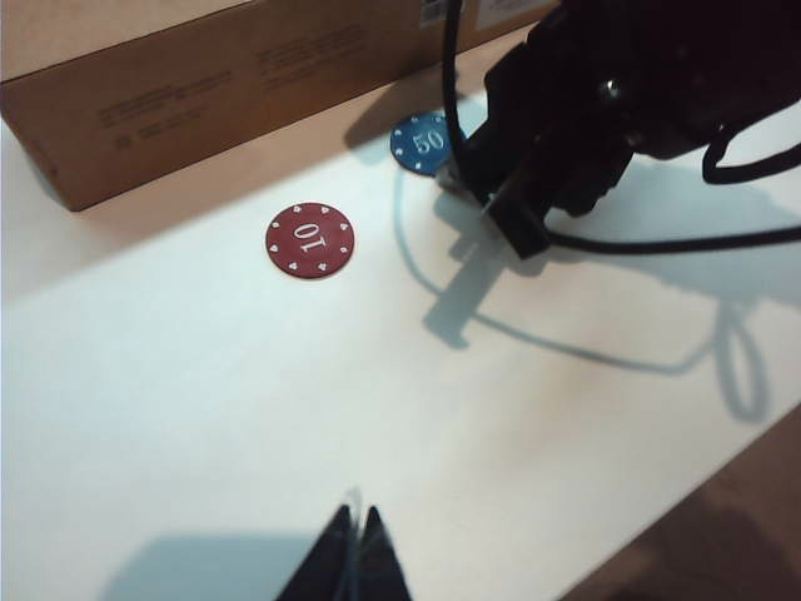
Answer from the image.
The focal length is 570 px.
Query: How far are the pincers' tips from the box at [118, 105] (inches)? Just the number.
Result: 8.0
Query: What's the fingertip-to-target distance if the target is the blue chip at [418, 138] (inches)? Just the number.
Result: 8.8
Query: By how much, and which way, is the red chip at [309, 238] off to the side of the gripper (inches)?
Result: left 1.5
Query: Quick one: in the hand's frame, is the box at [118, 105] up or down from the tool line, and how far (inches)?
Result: up 1.5
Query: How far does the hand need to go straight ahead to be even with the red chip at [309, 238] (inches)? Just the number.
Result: 6.6
